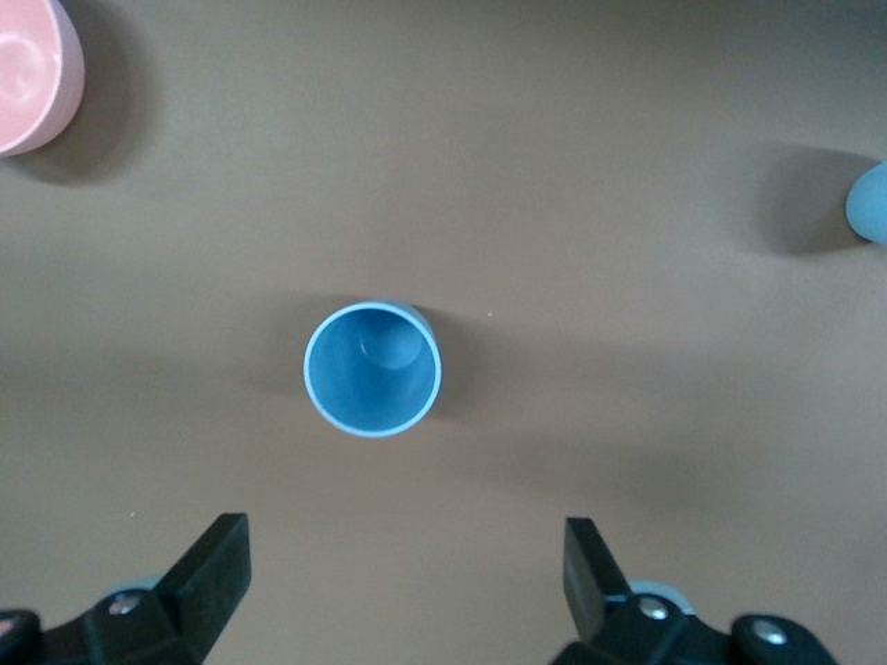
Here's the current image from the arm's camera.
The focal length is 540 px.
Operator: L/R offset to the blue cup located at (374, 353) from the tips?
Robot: Maybe 0.042m to the left.
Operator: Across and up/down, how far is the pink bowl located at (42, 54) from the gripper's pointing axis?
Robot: Go 0.263m to the left and 0.226m up.
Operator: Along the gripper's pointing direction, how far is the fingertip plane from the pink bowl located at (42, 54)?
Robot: About 0.230m, forward only.
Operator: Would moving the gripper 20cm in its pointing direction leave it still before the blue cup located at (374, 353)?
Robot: yep
